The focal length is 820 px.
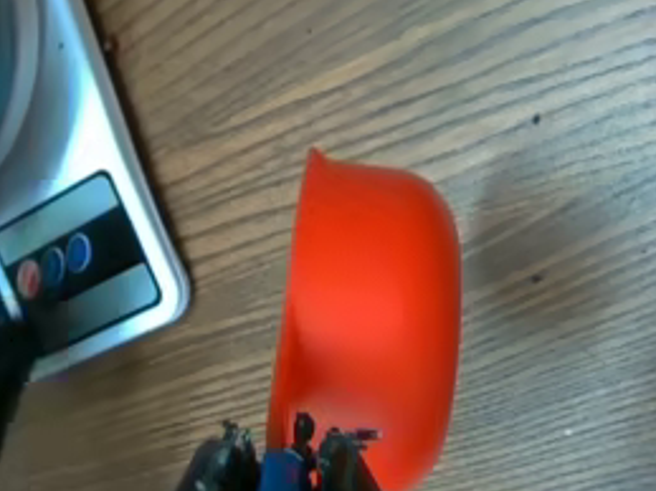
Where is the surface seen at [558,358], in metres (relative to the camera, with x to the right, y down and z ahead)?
(0.073, 0.035, 0.265)

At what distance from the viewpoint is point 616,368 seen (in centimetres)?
25.8

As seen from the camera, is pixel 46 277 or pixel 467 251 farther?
pixel 46 277

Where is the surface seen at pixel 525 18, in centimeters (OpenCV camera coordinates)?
(6.4, -7.4, 26.4)

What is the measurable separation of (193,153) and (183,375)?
0.087m

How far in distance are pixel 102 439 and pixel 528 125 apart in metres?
0.211

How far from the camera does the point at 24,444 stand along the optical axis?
0.359 metres

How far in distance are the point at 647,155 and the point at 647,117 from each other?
0.038 ft

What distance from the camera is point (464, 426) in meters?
0.279

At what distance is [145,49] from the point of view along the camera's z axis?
32.5 centimetres

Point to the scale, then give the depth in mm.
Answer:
(97, 89), 309 mm

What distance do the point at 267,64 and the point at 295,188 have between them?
0.048 m

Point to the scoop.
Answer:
[373, 304]

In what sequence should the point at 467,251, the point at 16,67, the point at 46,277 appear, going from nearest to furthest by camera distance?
the point at 467,251 < the point at 16,67 < the point at 46,277

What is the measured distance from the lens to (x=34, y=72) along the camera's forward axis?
0.306 metres

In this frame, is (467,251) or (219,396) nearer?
(467,251)

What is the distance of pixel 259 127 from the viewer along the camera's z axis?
30.5 centimetres

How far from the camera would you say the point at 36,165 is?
1.051 feet

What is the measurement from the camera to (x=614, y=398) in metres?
0.259
